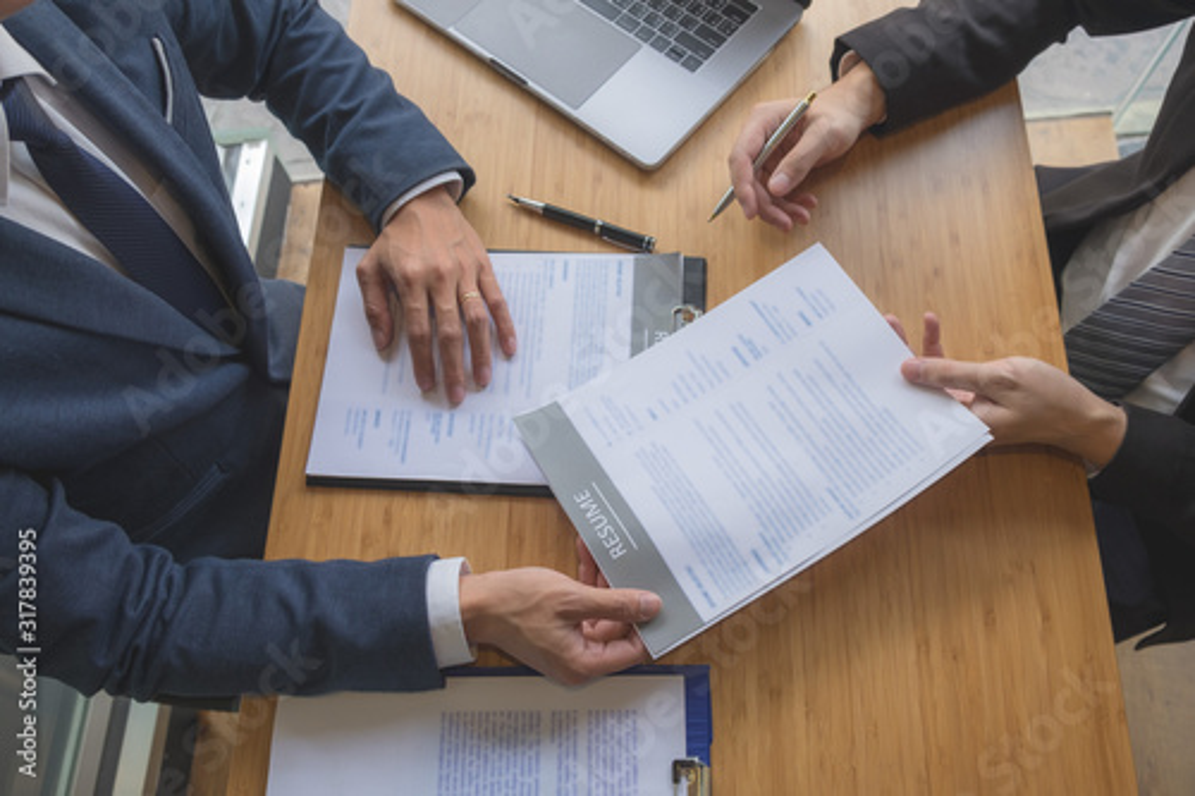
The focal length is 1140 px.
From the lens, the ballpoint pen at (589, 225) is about 37.3in away.
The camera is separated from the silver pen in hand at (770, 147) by 36.9in.
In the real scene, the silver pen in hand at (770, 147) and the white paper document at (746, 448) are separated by 10.4in, point to point.
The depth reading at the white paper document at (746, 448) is 33.1in.
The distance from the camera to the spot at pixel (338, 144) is 38.4in.
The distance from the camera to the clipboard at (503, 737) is 31.8in.
